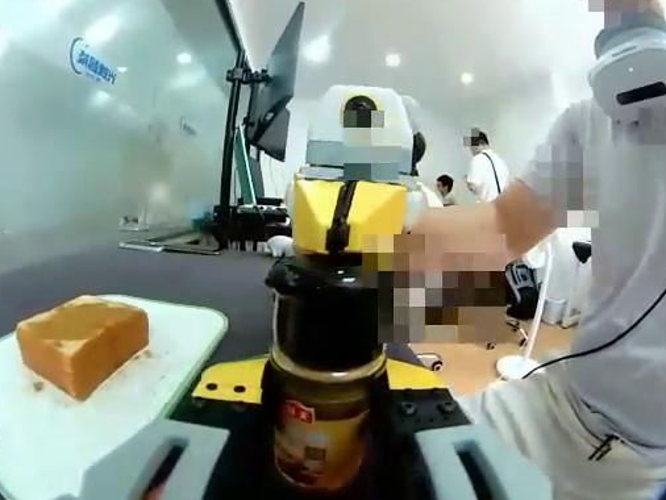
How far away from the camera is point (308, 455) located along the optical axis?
0.080 m

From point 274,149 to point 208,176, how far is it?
0.527m

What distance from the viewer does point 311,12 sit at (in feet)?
5.313

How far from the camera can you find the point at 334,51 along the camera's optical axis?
2.208 meters

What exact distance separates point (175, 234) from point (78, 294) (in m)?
1.080

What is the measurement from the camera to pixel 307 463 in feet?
0.263

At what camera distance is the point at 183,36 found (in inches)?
36.24

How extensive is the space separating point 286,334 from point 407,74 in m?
3.172

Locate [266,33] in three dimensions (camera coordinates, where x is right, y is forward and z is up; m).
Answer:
(-0.554, 1.862, 1.916)

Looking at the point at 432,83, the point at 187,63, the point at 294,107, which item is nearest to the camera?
the point at 187,63

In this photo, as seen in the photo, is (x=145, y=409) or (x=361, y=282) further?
(x=145, y=409)

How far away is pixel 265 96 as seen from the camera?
0.842m

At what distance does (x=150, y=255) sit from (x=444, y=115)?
3.781 metres

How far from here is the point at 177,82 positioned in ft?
3.318

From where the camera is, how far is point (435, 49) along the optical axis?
6.389 feet

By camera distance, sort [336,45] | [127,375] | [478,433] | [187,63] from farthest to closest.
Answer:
[336,45] → [187,63] → [127,375] → [478,433]

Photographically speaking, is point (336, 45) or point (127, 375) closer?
point (127, 375)

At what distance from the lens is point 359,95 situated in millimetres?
176

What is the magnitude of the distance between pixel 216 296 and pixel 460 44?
2690 millimetres

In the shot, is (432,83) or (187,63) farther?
(432,83)

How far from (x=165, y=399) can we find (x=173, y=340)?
0.089 metres

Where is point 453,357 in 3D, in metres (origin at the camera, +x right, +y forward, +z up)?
(0.800, 1.617, -0.703)

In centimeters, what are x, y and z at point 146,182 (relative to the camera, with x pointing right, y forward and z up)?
(-75.5, 92.7, 27.6)
